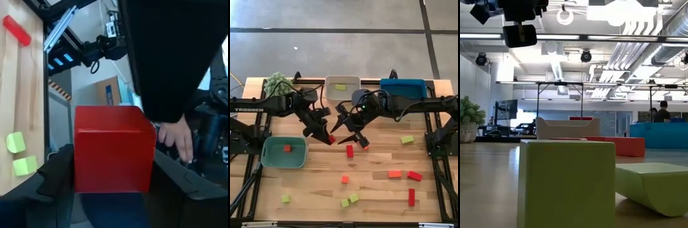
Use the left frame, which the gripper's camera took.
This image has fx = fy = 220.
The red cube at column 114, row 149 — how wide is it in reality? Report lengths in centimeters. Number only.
3.1
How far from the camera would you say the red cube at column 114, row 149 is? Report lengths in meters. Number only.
0.082
